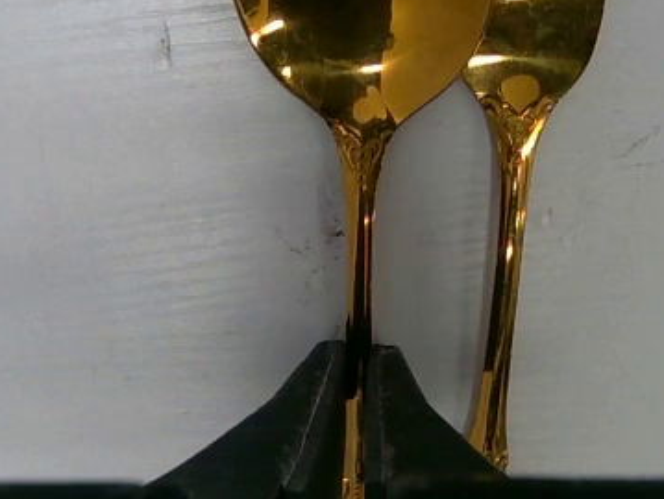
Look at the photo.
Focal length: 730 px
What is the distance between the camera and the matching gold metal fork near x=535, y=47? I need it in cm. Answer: It's roughly 12.1 centimeters from the lens.
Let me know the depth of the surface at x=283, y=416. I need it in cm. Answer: The surface at x=283, y=416 sits about 10.2 centimeters away.
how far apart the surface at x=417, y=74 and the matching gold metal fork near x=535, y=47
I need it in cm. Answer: roughly 2.1 centimeters
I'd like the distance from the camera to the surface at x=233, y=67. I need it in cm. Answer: Approximately 12.9 centimeters.
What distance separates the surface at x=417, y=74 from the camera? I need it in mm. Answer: Approximately 120 millimeters.
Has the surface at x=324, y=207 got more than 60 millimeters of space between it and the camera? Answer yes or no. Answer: yes
